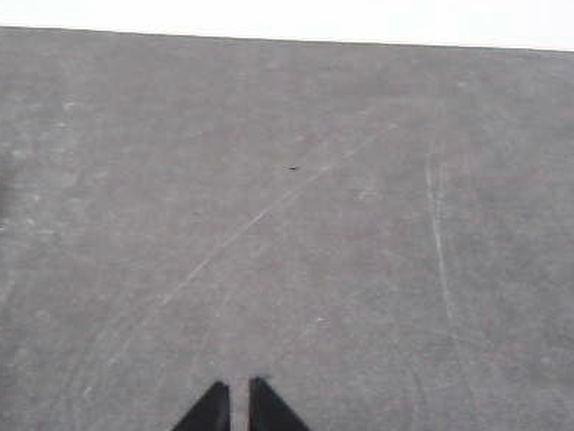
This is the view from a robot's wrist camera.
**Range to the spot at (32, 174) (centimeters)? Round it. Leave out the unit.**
41

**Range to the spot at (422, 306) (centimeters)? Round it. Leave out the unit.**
34

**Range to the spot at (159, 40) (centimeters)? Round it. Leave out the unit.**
67

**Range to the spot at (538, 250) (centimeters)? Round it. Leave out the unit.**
39

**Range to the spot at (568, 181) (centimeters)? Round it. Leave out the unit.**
47

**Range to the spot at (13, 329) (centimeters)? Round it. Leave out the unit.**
29

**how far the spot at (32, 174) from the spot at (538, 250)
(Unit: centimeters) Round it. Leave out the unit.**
31

